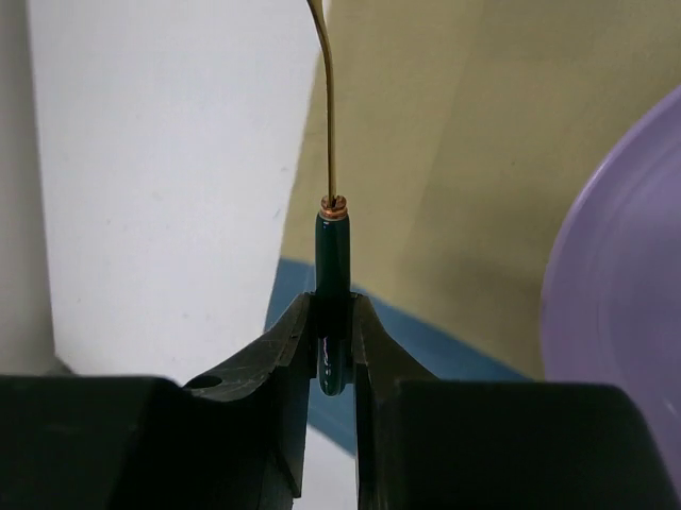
**Question:** Am I right that the surface at x=244, y=87 is closer to the camera than the gold fork near x=332, y=278, or not? (yes/no)
**Answer:** No

**Question:** What is the distance between the camera and the surface at x=380, y=92? No need to be exact. Write numbers in words.
**Answer:** One hundred ninety-three millimetres

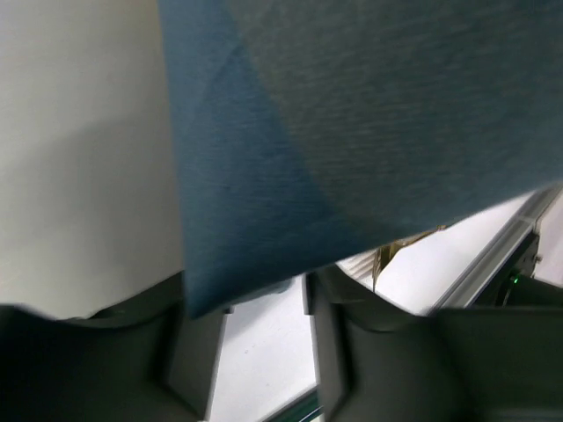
**Question:** Am I right that the surface at x=391, y=319 is closer to the camera than the surface at x=66, y=163, or not? (yes/no)
**Answer:** Yes

**Question:** What is the distance between the camera and the blue cloth near x=352, y=132? No need to be exact. Write numbers in words.
**Answer:** Seventy-six millimetres

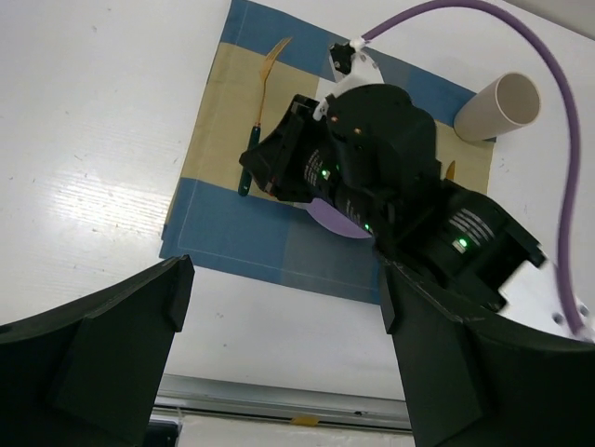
**Question:** What is the distance between the camera and the fork near x=257, y=121? No need to be exact. Write numbers in words.
**Answer:** Five hundred ten millimetres

